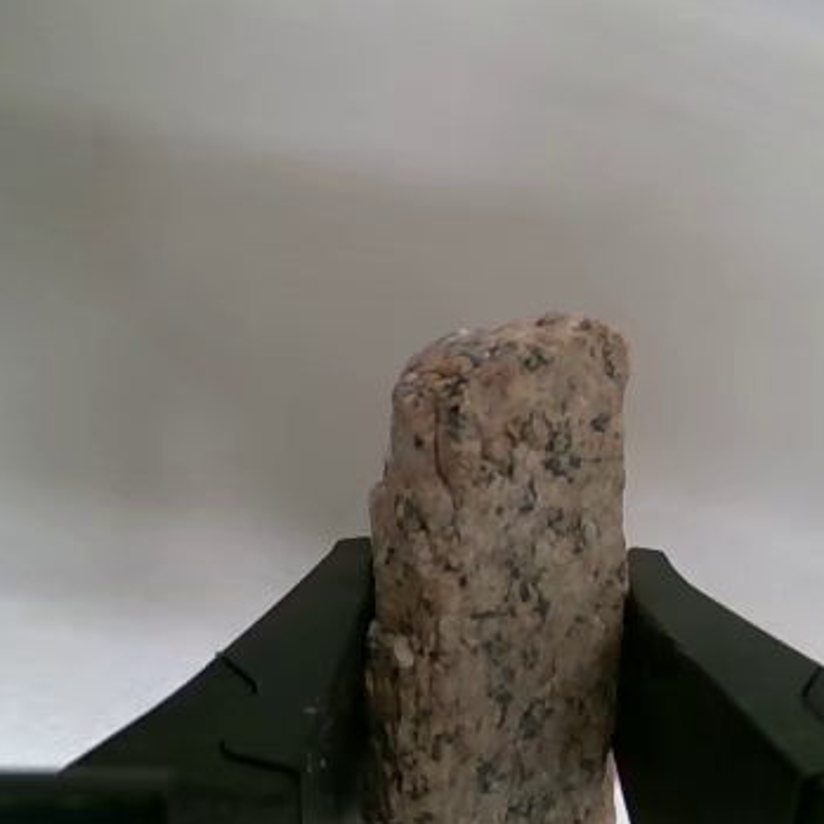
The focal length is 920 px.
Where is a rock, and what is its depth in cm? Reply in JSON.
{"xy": [496, 506], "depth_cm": 8.2}
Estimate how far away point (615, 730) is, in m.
0.092
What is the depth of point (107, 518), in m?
0.141
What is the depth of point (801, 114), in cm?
15.5
